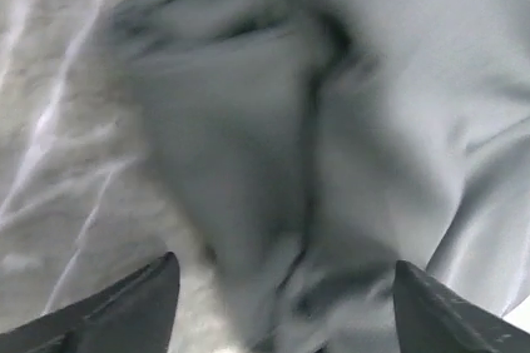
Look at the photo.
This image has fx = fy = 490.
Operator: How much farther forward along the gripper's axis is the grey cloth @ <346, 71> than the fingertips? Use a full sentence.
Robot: Ignoring sideways offset, the grey cloth @ <346, 71> is ahead of the fingertips along the approach axis by 3.7 cm.
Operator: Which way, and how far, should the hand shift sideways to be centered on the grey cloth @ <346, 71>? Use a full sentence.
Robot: The lateral shift required before the jaws line up with the grey cloth @ <346, 71> is 1.7 cm to the right.
